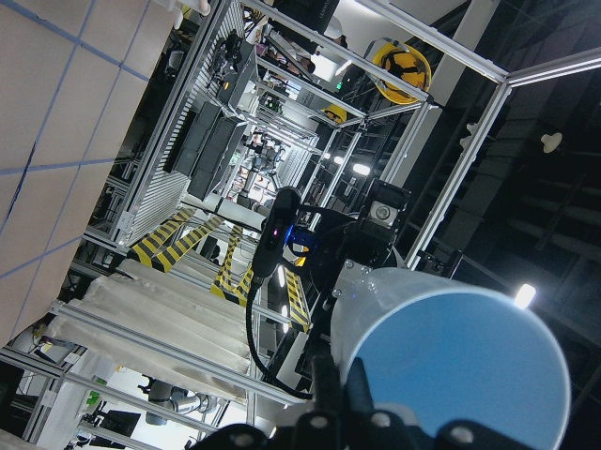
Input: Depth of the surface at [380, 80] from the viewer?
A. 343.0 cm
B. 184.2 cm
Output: B.
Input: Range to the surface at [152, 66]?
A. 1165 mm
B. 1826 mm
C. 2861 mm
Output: A.
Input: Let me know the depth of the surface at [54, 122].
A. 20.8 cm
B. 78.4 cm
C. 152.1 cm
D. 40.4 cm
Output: B.
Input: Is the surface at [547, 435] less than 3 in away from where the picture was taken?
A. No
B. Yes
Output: A.
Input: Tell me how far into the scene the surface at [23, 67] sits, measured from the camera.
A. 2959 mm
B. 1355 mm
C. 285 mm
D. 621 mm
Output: D.
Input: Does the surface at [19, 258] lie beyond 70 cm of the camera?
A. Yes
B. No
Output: A.
